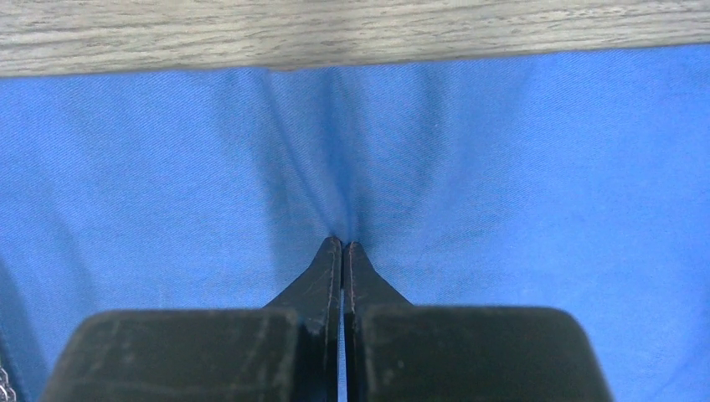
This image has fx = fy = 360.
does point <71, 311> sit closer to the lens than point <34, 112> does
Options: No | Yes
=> No
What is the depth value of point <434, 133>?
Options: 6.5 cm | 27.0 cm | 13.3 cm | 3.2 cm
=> 13.3 cm
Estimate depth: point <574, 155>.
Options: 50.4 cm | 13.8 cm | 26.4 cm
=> 13.8 cm
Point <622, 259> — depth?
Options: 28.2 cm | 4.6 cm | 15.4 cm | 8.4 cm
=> 15.4 cm
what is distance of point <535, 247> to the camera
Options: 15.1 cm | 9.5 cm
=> 15.1 cm
